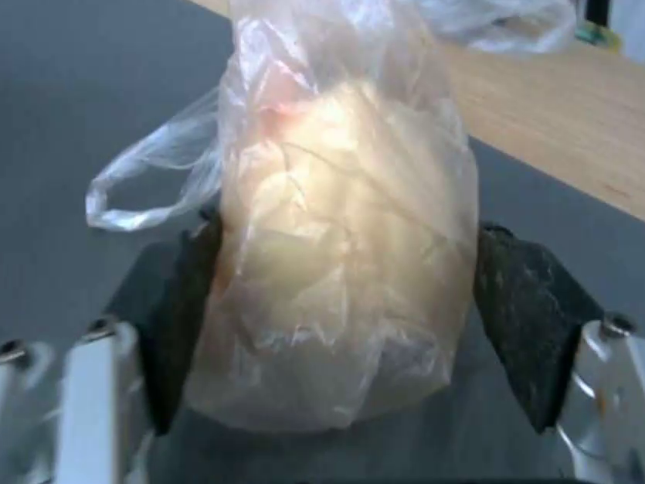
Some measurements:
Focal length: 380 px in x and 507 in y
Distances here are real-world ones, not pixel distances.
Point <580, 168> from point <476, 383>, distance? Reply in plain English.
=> Estimated: 14.4 cm.
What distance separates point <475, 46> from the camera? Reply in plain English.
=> 30.9 cm, roughly.
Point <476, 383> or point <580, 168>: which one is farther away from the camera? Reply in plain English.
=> That's point <580, 168>.
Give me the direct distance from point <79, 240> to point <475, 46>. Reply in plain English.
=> Around 30.2 cm, point to point.
